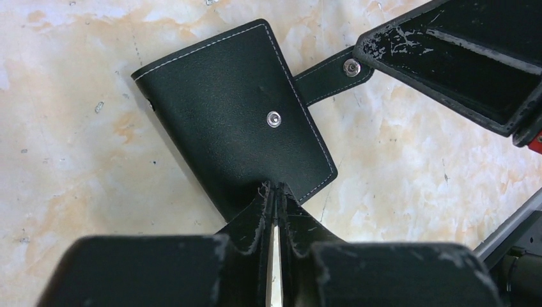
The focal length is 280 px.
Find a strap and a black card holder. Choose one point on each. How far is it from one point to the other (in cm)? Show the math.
Strap: pixel (322, 81), depth ≈ 16.1 cm
Black card holder: pixel (213, 86), depth ≈ 13.9 cm
Difference across the image ≈ 5.9 cm
Depth difference = 16.1 - 13.9 = 2.2 cm
Straight-line distance = √(difference across the image² + depth difference²) = √(5.9² + 2.2²) = 6.3 cm
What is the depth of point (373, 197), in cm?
21.3
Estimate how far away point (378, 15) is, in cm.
22.0
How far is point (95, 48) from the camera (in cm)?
13.2
